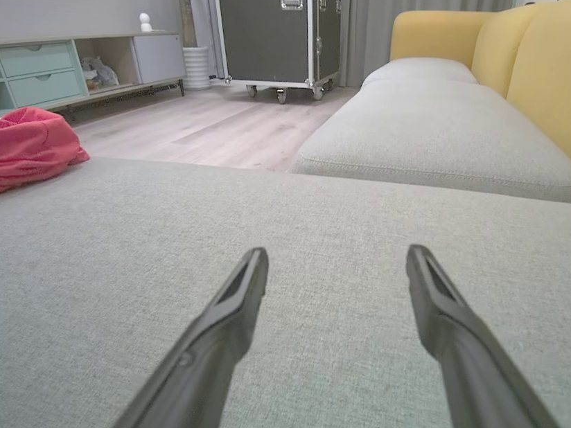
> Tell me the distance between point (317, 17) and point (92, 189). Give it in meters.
2.51
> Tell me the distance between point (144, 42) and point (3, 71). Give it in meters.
1.00
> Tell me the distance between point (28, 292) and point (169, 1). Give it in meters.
3.63
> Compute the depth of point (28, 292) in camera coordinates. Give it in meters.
0.27
